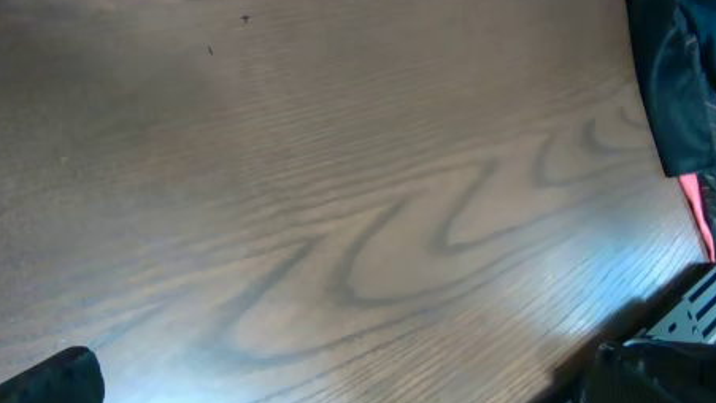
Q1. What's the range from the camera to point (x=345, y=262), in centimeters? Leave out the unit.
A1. 37.1

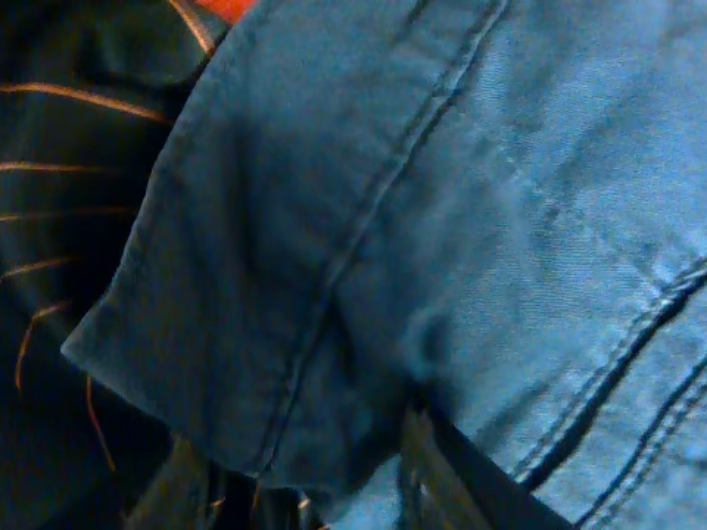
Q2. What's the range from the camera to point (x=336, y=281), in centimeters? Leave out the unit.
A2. 8.2

